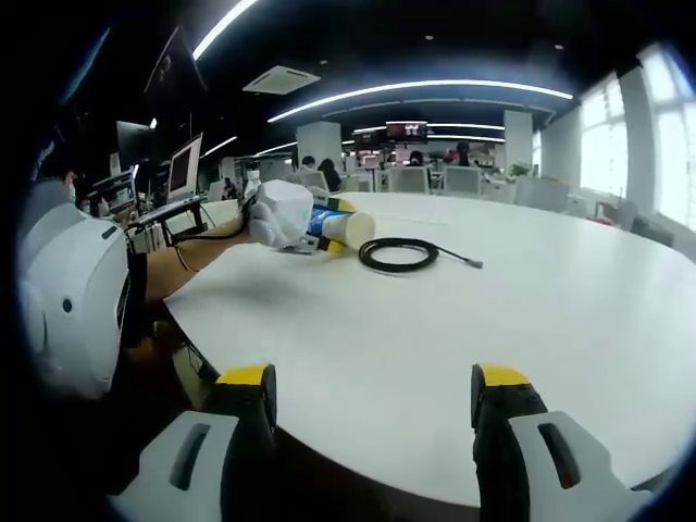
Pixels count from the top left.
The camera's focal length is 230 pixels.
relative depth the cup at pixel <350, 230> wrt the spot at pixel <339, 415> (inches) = 10.0
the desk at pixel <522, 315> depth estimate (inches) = 8.8
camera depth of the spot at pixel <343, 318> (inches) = 9.8
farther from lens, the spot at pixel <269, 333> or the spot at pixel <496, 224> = spot at pixel <496, 224>
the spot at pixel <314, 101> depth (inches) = 152.9
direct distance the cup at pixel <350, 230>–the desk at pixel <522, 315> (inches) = 11.7
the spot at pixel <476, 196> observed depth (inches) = 95.1
